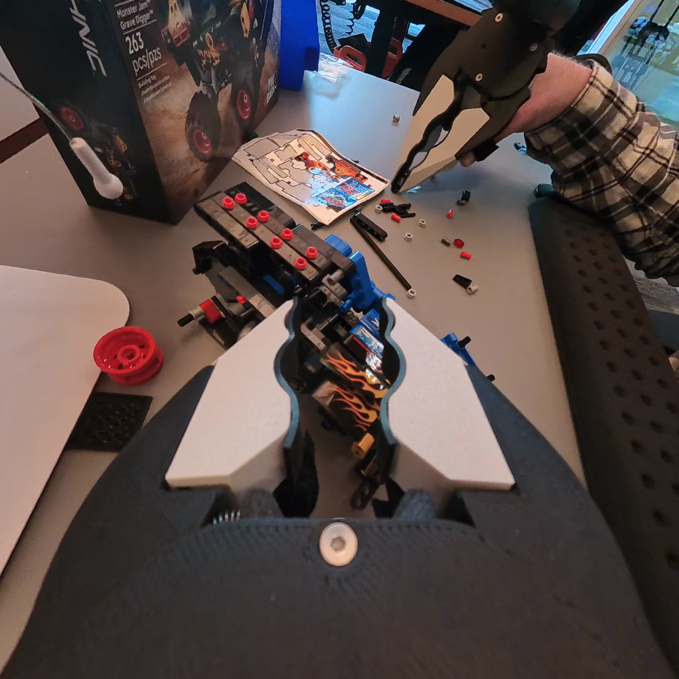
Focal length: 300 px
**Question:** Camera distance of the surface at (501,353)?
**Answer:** 258 mm

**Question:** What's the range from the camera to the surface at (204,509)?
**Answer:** 58 mm

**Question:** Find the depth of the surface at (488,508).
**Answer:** 58 mm

